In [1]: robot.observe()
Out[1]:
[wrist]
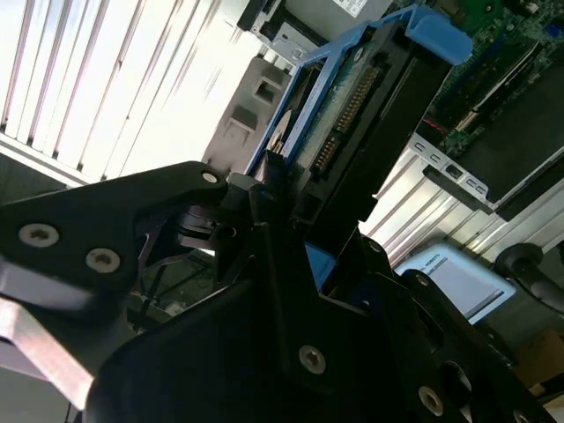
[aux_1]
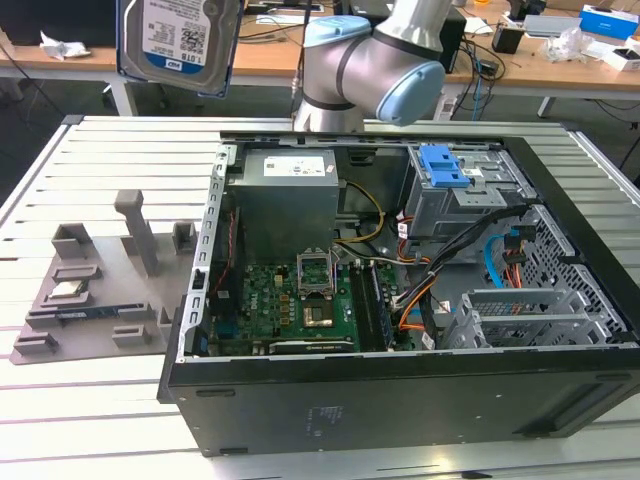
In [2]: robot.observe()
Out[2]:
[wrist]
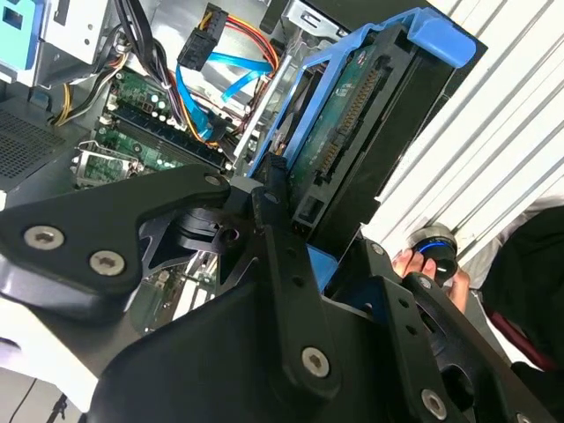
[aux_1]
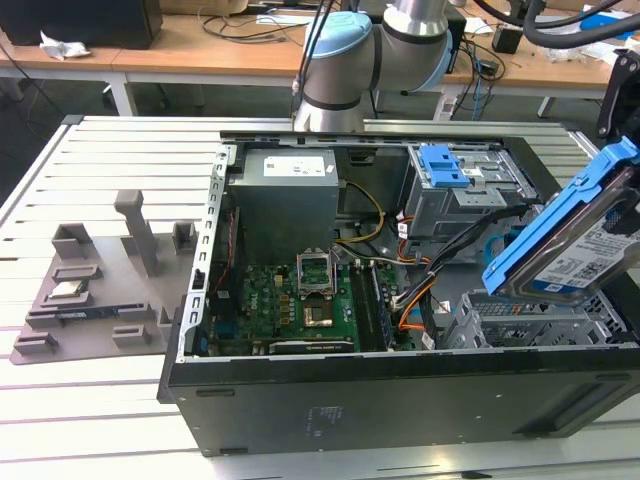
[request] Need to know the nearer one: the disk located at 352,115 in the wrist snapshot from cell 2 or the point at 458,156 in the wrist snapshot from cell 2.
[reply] The disk located at 352,115 in the wrist snapshot from cell 2 is in front.
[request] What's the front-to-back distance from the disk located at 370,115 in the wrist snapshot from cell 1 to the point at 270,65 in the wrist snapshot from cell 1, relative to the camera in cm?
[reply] Around 36.5 cm deeper.
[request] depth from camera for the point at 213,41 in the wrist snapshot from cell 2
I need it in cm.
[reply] 20.8 cm, roughly.
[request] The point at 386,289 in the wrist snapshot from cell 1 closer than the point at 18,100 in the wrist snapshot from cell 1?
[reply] yes
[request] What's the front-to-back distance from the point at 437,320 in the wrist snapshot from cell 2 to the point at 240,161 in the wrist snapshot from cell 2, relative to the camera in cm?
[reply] It's 19.0 cm farther away.
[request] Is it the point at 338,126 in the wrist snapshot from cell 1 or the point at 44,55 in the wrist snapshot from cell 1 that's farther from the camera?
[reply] Probably the point at 44,55 in the wrist snapshot from cell 1.
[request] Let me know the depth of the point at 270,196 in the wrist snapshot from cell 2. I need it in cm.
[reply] Maybe 12.3 cm.
